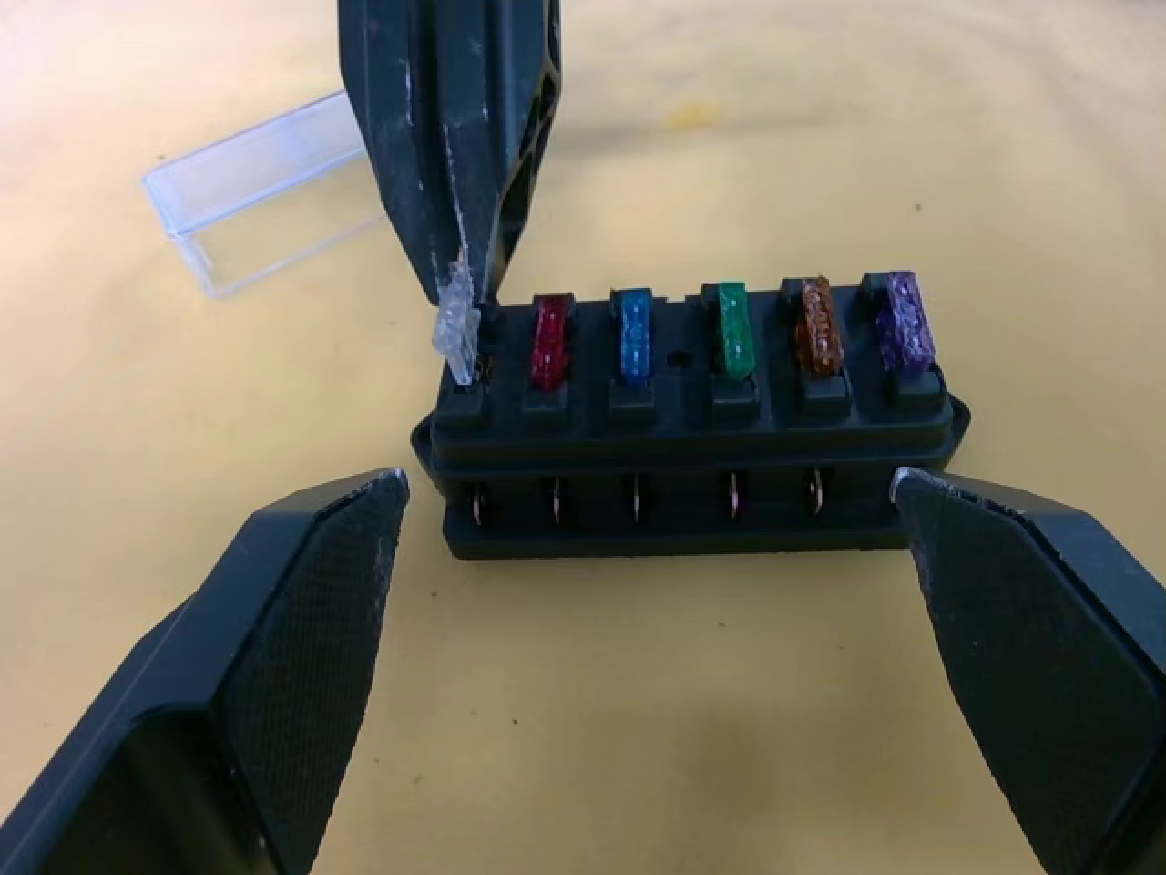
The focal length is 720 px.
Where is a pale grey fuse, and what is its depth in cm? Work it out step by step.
Location: (454, 338)
Edge pixels: (451, 371), (463, 262)
Span in the image = √((463 − 451)² + (371 − 262)²) = 110 px
True span ≈ 1.9 cm
Depth = focal length × true span ÷ span in the image = 720 × 1.9 ÷ 110 = 12.4 cm
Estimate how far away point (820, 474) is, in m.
0.133
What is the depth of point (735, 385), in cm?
12.8
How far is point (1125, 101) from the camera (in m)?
0.216
